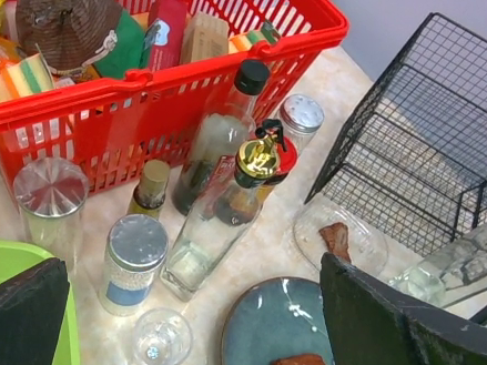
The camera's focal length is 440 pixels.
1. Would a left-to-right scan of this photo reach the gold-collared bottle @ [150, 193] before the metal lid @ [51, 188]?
No
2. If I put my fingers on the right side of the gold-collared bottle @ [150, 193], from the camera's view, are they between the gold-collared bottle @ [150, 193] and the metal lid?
No
